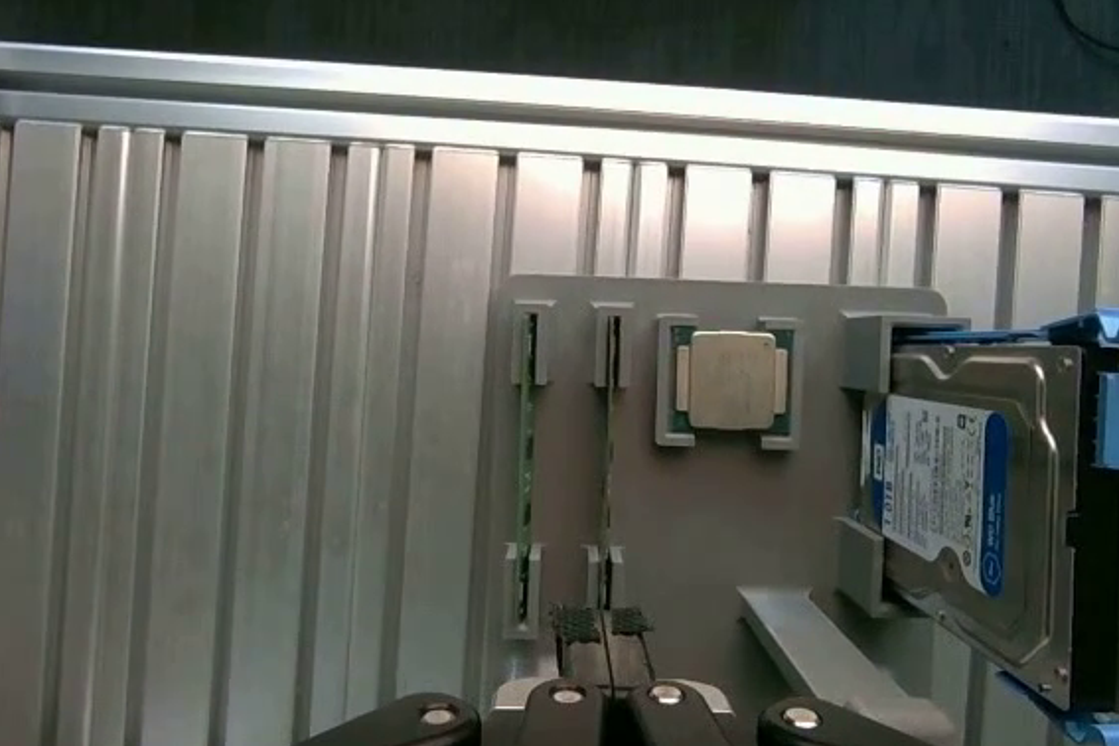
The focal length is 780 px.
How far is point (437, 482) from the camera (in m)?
0.363
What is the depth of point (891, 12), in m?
1.233
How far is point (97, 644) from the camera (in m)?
0.363
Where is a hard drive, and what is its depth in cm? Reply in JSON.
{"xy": [1017, 539], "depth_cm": 23.3}
